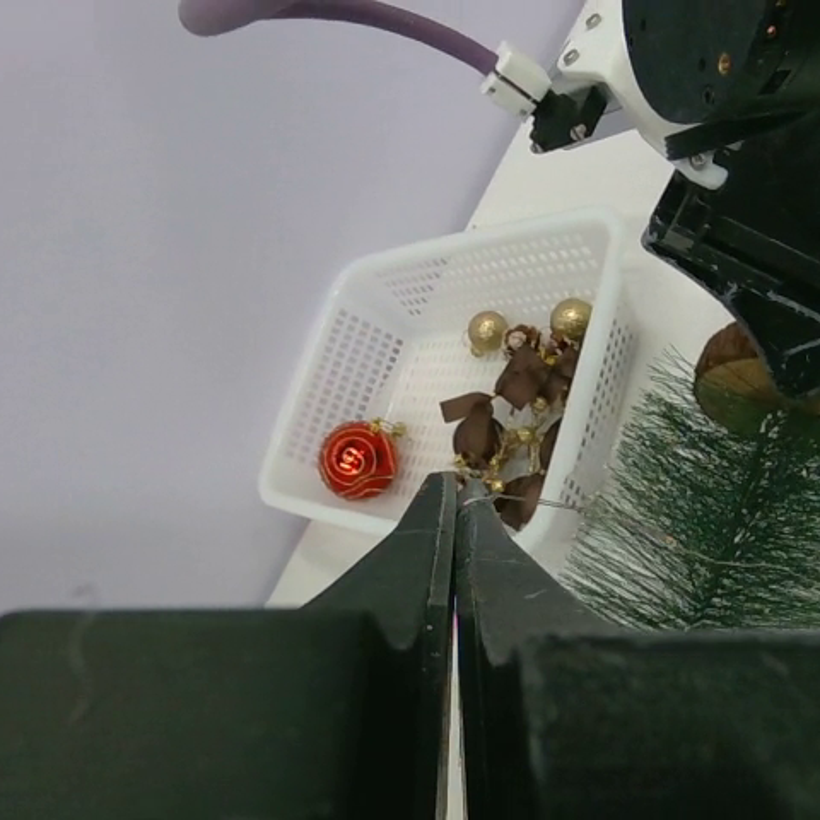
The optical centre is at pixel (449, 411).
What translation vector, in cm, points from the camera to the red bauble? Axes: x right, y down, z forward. (-8.4, 4.7, 62.3)
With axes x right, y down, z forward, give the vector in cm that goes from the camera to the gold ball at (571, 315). (10.0, -7.8, 54.7)
